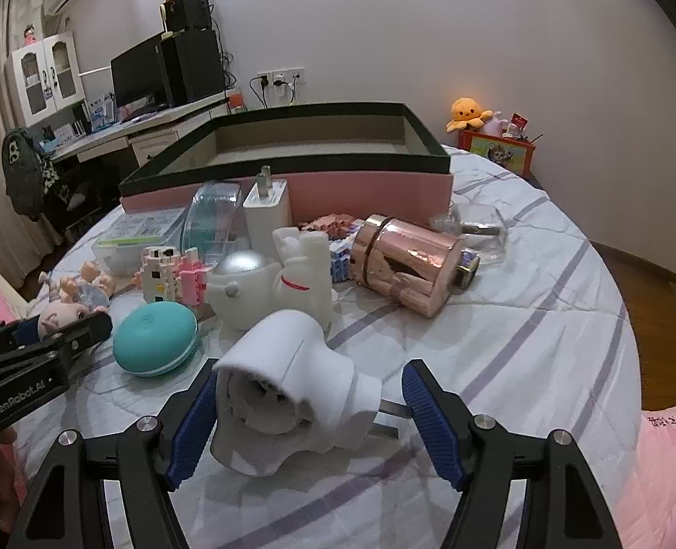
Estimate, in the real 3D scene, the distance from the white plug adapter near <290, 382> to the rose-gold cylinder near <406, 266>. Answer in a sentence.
Measured in 3D, the distance from the white plug adapter near <290, 382> to the rose-gold cylinder near <406, 266> is 8.7 centimeters.
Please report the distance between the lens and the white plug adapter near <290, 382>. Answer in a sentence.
Along the camera's viewing axis, the white plug adapter near <290, 382> is 8.2 centimeters out.
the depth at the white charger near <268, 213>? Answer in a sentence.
The depth of the white charger near <268, 213> is 17.4 centimeters.
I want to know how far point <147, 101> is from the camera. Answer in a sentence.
The depth at point <147, 101> is 129.4 centimeters.
